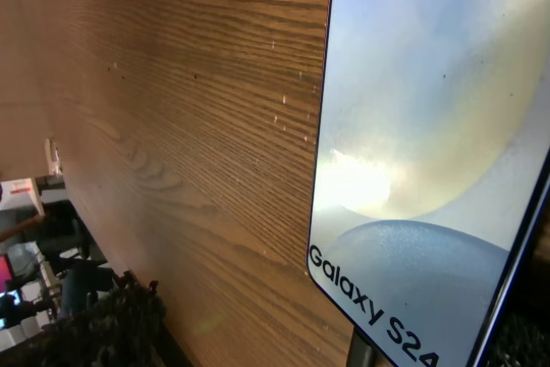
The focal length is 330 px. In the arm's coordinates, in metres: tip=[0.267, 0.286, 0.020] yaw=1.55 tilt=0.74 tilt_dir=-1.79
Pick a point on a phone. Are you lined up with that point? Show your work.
Phone: at (462, 80)
Where the gripper would land if it went straight down: (367, 270)
Error right in the image ≈ 0.025 m
Error up in the image ≈ 0.062 m
Image right, in the arm's axes = (cos(yaw), sin(yaw)) = (cos(1.55), sin(1.55)) = (0.021, 1.000)
Image up, in the arm's axes = (-sin(yaw), cos(yaw)) = (-1.000, 0.021)
Move = error right × image right + error up × image up = 0.025 × (0.021, 1.000) + 0.062 × (-1.000, 0.021) = (-0.061, 0.026) m
New position = tip + move = (0.267, 0.286) + (-0.061, 0.026) = (0.206, 0.312) m
Distance to move = √((-0.061)² + 0.026²) = 0.066 m
Lined up (within 0.02 m)? 0.066 ≥ 0.02, so no
